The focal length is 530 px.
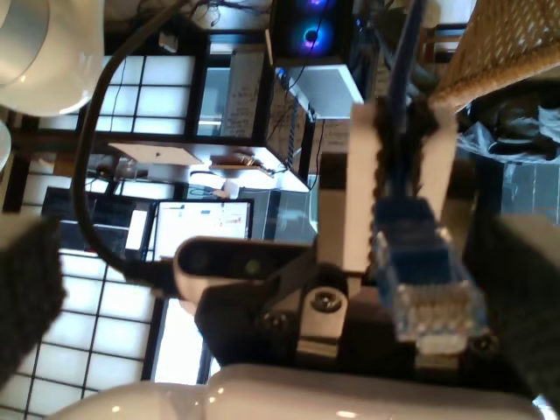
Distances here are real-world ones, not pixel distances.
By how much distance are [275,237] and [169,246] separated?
0.780 meters

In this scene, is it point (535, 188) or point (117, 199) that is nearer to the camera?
point (117, 199)

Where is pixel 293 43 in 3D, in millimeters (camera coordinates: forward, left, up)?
(1615, -48, 514)

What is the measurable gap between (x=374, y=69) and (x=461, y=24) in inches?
15.02

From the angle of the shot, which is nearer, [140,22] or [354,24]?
[354,24]

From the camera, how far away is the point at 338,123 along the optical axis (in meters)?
2.408

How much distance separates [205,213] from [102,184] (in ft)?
1.819

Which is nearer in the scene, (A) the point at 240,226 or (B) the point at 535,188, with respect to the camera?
(A) the point at 240,226

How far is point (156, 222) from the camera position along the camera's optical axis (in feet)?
7.501

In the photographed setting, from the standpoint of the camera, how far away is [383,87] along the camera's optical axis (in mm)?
2336

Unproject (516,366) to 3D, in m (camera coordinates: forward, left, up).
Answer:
(0.116, -0.052, -0.033)

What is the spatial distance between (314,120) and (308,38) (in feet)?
1.607

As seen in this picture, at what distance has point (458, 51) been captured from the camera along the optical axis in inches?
47.28

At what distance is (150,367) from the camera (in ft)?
7.952

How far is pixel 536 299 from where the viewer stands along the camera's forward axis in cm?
10.7

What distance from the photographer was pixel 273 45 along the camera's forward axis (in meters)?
1.630

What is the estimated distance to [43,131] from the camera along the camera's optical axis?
2.305 meters

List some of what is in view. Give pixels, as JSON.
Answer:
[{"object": "plug", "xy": [425, 276]}]
